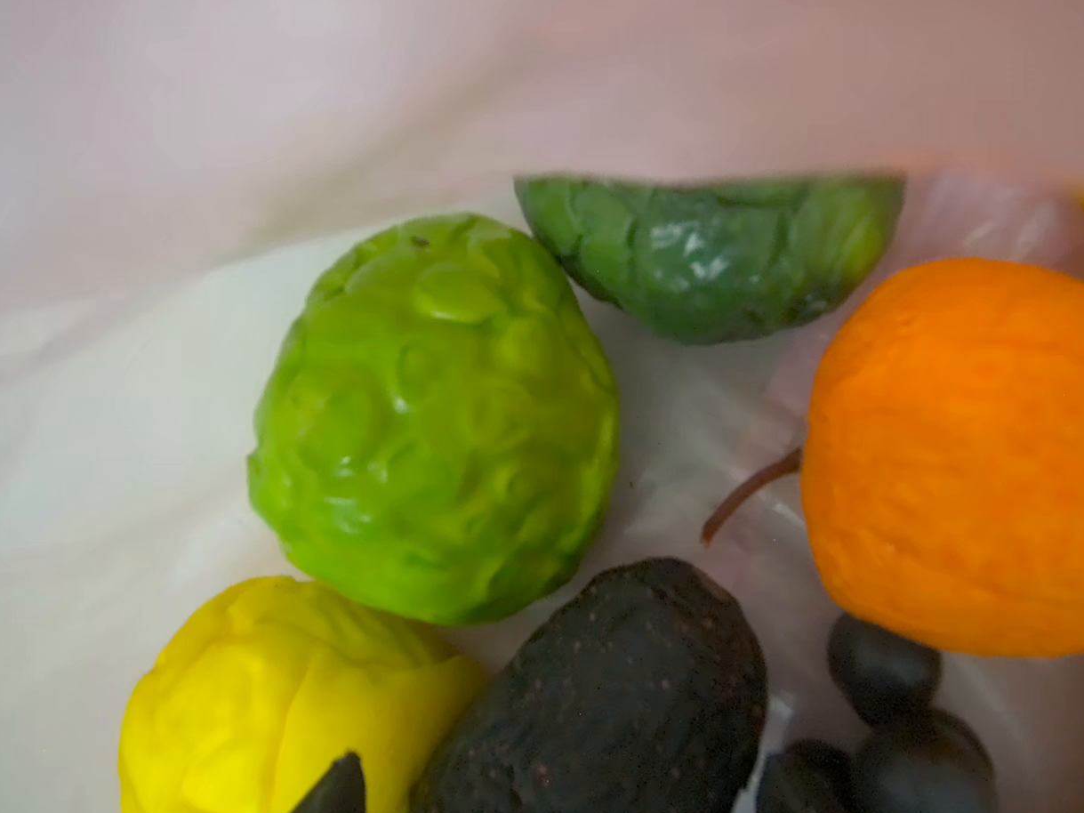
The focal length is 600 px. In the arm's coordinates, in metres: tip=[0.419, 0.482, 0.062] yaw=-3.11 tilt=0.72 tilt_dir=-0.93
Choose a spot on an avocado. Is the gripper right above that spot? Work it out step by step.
Avocado: pixel (576, 790)
Where the gripper would land: (555, 792)
Error right in the image ≈ 0.006 m
Error up in the image ≈ 0.003 m
Image right, in the arm's axes = (cos(yaw), sin(yaw)) = (cos(-3.11), sin(-3.11)) = (-1.000, -0.032)
Image up, in the arm's axes = (-sin(yaw), cos(yaw)) = (0.032, -1.000)
Move = error right * image right + error up * image up = 0.006 * (-1.000, -0.032) + 0.003 * (0.032, -1.000) = (-0.006, -0.003) m
Target = tip + move = (0.419, 0.482) + (-0.006, -0.003) = (0.413, 0.479) m
Distance to move = sqrt((-0.006)^2 + (-0.003)^2) = 0.007 m
Lined up (within 0.02 m)? 0.007 < 0.02, so yes
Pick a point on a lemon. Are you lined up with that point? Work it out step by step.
Lemon: pixel (292, 679)
Where the gripper would land: (555, 792)
Error right in the image ≈ -0.054 m
Error up in the image ≈ 0.012 m
Image right, in the arm's axes = (cos(yaw), sin(yaw)) = (cos(-3.11), sin(-3.11)) = (-1.000, -0.032)
Image up, in the arm's axes = (-sin(yaw), cos(yaw)) = (0.032, -1.000)
Move = error right * image right + error up * image up = -0.054 * (-1.000, -0.032) + 0.012 * (0.032, -1.000) = (0.054, -0.010) m
Target = tip + move = (0.419, 0.482) + (0.054, -0.010) = (0.473, 0.472) m
Distance to move = sqrt(0.054^2 + (-0.010)^2) = 0.055 m
Lined up (within 0.02 m)? 0.055 >= 0.02, so no
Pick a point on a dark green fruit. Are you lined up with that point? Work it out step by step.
Dark green fruit: pixel (718, 264)
Where the gripper would land: (555, 792)
Error right in the image ≈ 0.026 m
Error up in the image ≈ 0.078 m
Image right, in the arm's axes = (cos(yaw), sin(yaw)) = (cos(-3.11), sin(-3.11)) = (-1.000, -0.032)
Image up, in the arm's axes = (-sin(yaw), cos(yaw)) = (0.032, -1.000)
Move = error right * image right + error up * image up = 0.026 * (-1.000, -0.032) + 0.078 * (0.032, -1.000) = (-0.024, -0.079) m
Target = tip + move = (0.419, 0.482) + (-0.024, -0.079) = (0.395, 0.403) m
Distance to move = sqrt((-0.024)^2 + (-0.079)^2) = 0.083 m
Lined up (within 0.02 m)? 0.083 >= 0.02, so no
